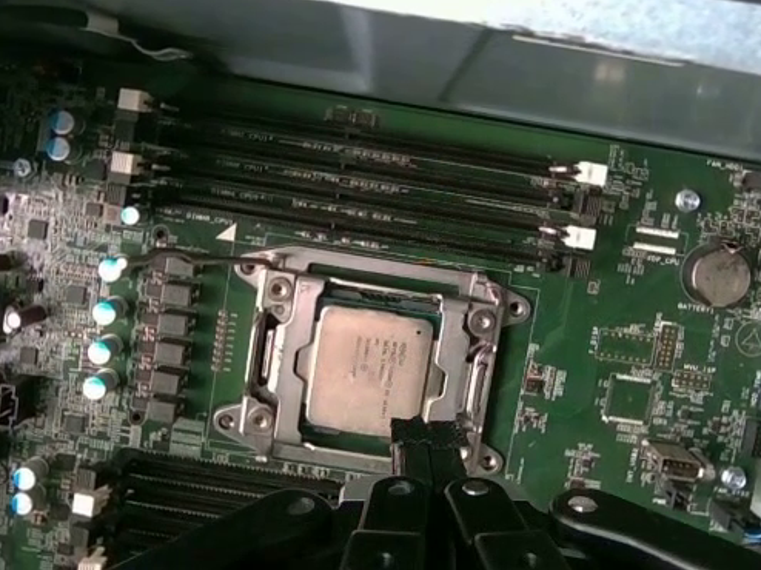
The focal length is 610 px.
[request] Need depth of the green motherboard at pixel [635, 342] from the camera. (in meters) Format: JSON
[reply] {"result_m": 0.213}
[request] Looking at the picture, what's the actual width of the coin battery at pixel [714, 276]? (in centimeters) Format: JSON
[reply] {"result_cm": 2.3}
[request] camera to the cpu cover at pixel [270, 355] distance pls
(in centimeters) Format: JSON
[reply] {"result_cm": 20.8}
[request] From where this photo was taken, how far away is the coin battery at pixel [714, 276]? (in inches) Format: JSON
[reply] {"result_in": 8.1}
